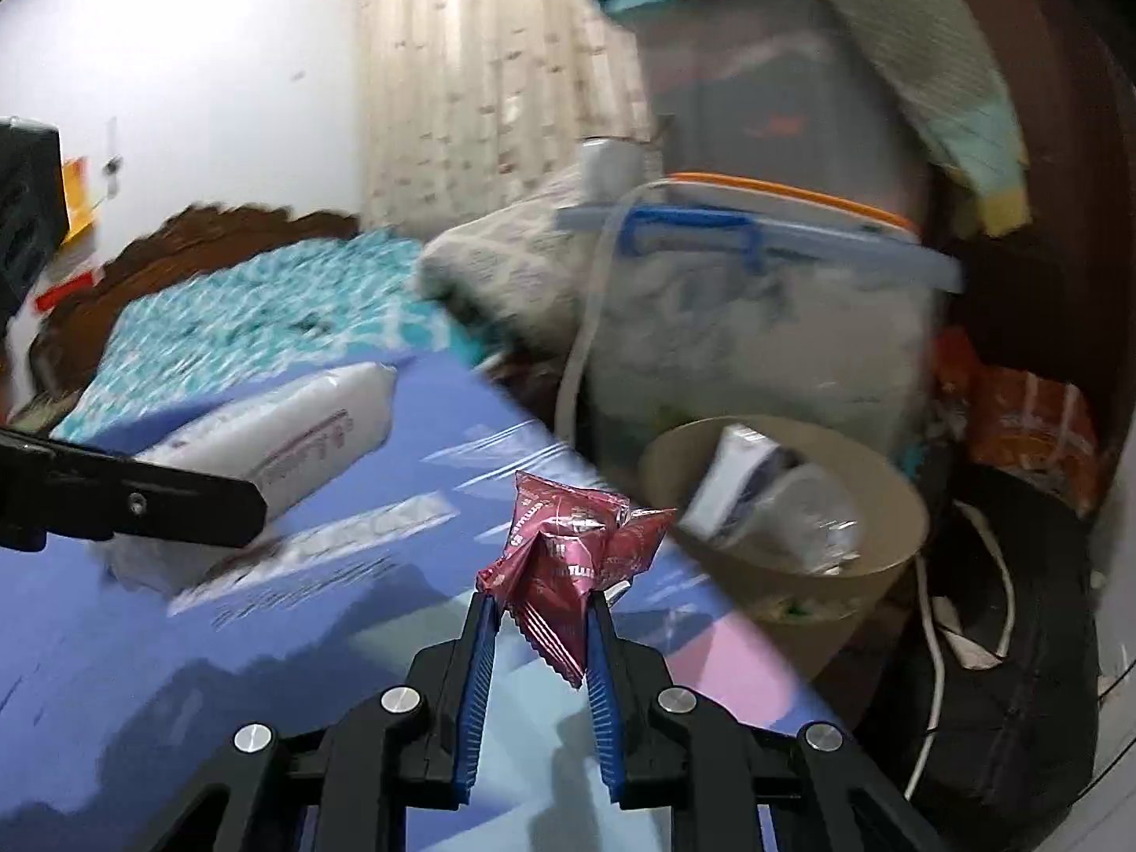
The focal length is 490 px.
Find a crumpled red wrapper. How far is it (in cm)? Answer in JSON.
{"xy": [570, 549], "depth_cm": 13.6}
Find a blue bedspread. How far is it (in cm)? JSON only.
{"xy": [145, 697], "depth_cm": 15.8}
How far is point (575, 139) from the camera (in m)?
1.12
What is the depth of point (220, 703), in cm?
16.3
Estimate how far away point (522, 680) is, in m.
0.18
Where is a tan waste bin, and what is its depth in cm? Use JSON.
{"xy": [781, 574], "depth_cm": 24.6}
